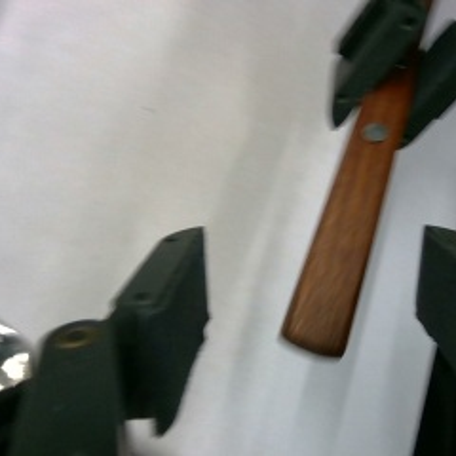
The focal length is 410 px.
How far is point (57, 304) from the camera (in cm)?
16.0
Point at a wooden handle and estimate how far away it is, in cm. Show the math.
Position in the image: (316, 329)
Endpoints: (332, 191), (380, 207)
Apparent span = √((380 − 332)² + (207 − 191)²) = 51 px
Real span ≈ 1.3 cm
Distance from the camera = focal length × real span ÷ apparent span = 410 × 1.3 ÷ 51 = 10.5 cm
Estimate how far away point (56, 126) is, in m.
0.17
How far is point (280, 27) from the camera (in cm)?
19.0
